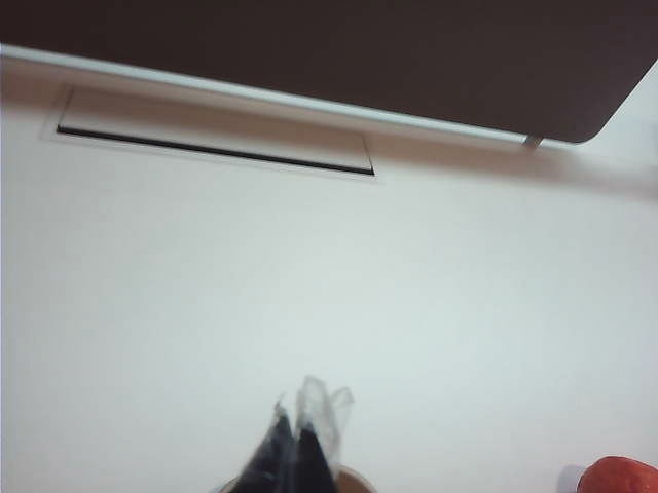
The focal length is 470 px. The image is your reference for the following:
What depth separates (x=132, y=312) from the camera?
390 millimetres

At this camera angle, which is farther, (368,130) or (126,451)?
(368,130)

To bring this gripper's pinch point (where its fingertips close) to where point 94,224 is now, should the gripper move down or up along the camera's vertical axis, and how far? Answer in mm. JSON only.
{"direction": "up", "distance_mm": 60}

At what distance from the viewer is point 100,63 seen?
606 millimetres

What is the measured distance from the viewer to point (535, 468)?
1.295 ft

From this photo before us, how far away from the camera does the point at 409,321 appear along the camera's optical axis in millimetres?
465

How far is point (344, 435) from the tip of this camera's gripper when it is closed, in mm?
295

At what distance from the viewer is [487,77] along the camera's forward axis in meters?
0.67

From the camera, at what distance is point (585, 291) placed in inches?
22.67

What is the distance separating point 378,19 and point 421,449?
492 mm

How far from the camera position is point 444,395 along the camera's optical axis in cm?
41.8

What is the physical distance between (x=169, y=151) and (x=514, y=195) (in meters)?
0.48

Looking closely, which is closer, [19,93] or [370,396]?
[370,396]

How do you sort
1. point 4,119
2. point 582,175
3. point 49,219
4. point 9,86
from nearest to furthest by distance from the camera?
1. point 49,219
2. point 4,119
3. point 9,86
4. point 582,175

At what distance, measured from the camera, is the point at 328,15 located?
0.57 metres

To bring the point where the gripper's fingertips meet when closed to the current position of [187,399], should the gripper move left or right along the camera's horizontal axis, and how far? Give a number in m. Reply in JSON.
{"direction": "left", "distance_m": 0.104}

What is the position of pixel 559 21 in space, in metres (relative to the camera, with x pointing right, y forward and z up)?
(0.289, 0.610, 0.296)

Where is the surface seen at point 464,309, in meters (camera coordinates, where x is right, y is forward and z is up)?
(0.135, 0.498, -0.066)

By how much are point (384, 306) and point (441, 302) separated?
0.227 feet

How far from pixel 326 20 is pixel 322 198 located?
0.727 ft

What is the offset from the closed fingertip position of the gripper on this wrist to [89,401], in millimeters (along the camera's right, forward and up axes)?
(-167, 239, -71)

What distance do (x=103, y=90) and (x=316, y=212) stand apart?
0.31 meters

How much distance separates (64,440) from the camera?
313mm

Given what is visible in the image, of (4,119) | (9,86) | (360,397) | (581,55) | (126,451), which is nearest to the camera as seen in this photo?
(126,451)

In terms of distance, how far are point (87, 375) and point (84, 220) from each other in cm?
16.2

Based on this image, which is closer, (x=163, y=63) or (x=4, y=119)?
(x=4, y=119)

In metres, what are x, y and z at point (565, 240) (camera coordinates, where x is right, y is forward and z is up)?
(0.311, 0.639, 0.009)
